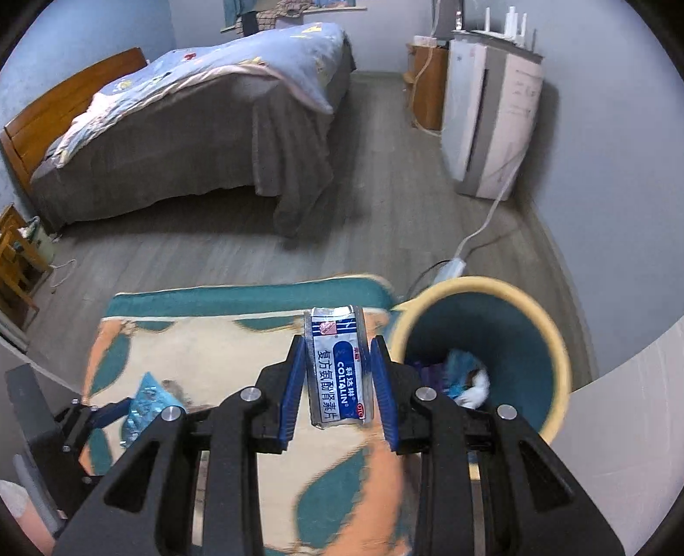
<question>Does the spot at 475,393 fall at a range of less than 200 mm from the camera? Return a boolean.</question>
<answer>false</answer>
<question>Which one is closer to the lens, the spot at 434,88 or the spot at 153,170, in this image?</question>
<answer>the spot at 153,170</answer>
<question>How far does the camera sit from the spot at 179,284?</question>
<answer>708 mm.</answer>
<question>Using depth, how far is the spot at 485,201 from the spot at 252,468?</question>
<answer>1051 mm</answer>
